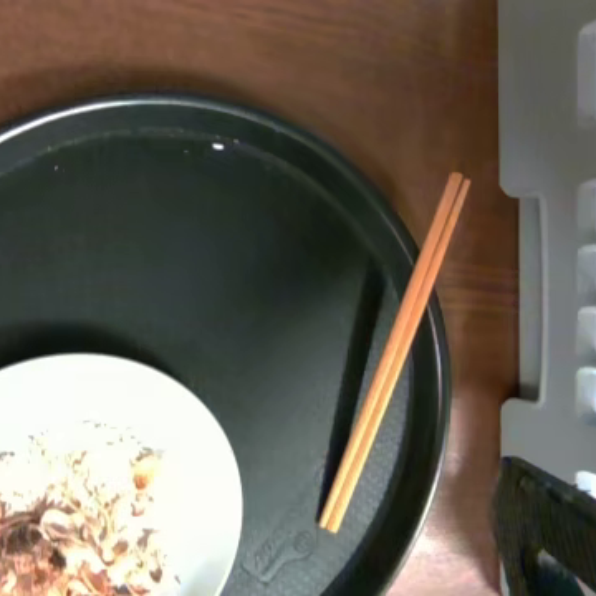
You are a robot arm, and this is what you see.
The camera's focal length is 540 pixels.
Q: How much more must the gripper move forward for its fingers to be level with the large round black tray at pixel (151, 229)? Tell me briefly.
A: 215 millimetres in the pointing direction.
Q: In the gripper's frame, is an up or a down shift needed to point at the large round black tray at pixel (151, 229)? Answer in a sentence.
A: It's down in the gripper's frame.
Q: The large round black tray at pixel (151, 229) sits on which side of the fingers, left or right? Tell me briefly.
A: left
